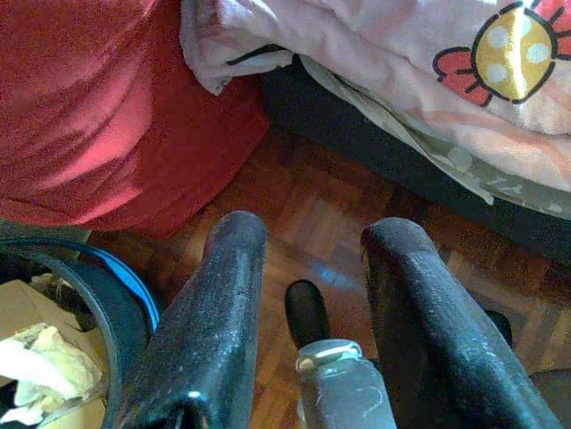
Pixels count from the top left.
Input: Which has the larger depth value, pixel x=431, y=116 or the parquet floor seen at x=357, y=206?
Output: The parquet floor seen at x=357, y=206.
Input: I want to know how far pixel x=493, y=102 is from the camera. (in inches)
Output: 12.2 inches.
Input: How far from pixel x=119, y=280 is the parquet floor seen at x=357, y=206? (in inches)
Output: 17.0 inches.
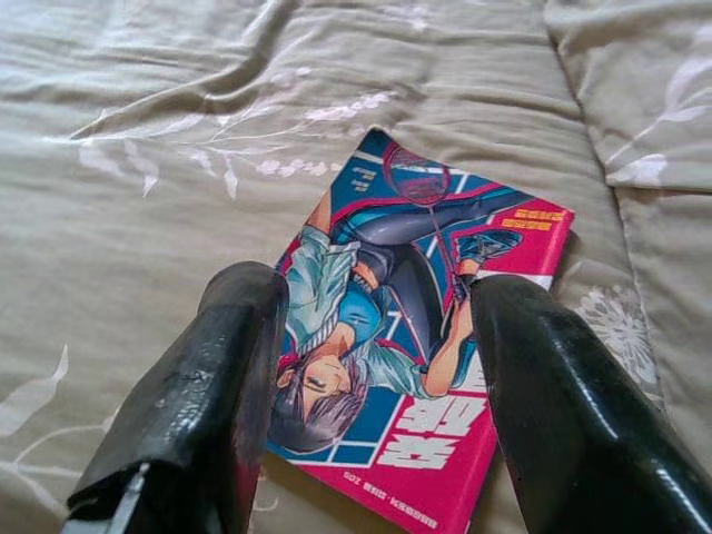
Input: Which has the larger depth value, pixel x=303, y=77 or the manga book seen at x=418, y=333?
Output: Pixel x=303, y=77.
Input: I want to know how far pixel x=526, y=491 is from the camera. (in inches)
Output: 3.0 inches.
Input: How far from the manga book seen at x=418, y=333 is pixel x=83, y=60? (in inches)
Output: 14.5 inches.
